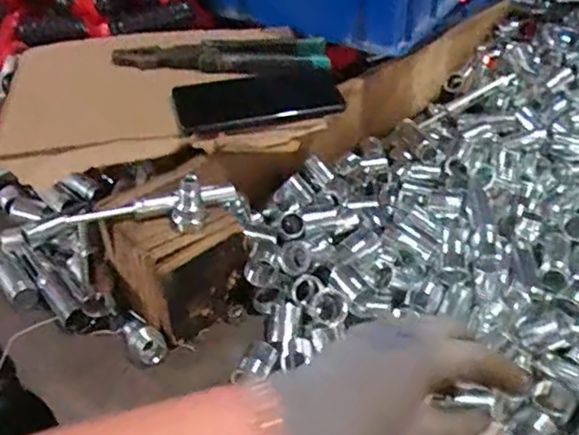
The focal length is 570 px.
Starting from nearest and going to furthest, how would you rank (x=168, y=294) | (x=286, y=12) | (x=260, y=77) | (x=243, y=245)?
(x=168, y=294), (x=243, y=245), (x=260, y=77), (x=286, y=12)

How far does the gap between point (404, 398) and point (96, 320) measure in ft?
1.009

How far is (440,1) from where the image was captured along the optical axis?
0.692 meters

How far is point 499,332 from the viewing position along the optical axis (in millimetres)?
452

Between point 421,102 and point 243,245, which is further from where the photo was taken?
point 421,102

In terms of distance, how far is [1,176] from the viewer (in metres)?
0.665

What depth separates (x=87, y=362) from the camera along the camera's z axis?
1.605 ft

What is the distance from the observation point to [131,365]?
0.470 m

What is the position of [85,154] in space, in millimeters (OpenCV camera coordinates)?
(-198, -61, 554)

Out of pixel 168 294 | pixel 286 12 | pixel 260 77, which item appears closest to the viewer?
pixel 168 294

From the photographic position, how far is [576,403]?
1.354 feet

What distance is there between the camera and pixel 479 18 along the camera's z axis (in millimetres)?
826

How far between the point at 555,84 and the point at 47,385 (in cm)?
66.7

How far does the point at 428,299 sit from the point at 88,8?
0.551 meters

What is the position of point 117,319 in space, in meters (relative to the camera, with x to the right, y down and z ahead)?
(-0.154, 0.091, 0.512)

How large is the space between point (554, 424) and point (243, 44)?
48.0cm

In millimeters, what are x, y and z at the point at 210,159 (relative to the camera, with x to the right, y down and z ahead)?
(-73, -54, 532)

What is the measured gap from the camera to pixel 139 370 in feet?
1.545

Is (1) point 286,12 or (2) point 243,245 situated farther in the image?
(1) point 286,12

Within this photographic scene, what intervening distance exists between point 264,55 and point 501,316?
0.366 m

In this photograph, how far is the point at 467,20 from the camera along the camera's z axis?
79.8 centimetres

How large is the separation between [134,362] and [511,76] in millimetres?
599

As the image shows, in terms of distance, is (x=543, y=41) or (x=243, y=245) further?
(x=543, y=41)
